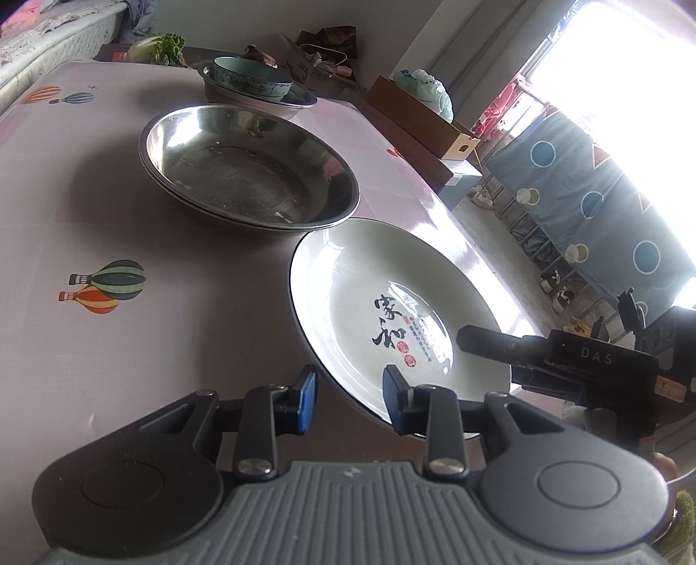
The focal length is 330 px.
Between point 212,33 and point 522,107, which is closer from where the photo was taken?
point 212,33

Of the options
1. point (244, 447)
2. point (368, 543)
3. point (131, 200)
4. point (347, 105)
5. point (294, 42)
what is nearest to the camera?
point (368, 543)

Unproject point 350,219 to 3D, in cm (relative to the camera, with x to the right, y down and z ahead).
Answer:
(0.0, -5.8, 23.6)

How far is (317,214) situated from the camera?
0.276m

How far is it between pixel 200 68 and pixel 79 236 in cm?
28.0

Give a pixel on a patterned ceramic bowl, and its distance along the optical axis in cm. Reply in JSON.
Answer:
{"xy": [252, 78], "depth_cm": 30.8}

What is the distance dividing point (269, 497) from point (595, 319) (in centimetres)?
248.4

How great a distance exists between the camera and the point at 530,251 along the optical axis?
7.290ft

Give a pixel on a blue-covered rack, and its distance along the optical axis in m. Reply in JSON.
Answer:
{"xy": [609, 195], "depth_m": 1.632}

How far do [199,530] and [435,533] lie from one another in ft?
0.130

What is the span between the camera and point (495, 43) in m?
1.106

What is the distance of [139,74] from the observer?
1.030ft

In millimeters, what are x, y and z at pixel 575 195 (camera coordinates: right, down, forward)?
(1601, -724, 1831)

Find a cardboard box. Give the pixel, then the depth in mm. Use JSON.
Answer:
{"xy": [417, 117], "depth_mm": 963}

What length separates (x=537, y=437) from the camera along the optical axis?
0.207 feet

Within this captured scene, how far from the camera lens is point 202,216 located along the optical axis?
0.189 meters

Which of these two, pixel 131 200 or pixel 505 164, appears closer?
pixel 131 200

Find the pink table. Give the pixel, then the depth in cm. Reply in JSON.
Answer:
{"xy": [108, 208], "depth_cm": 17.7}

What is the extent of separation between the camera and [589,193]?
5.740 ft

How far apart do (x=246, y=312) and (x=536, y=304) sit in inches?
77.07

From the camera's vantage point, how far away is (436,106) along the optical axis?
1.013 meters
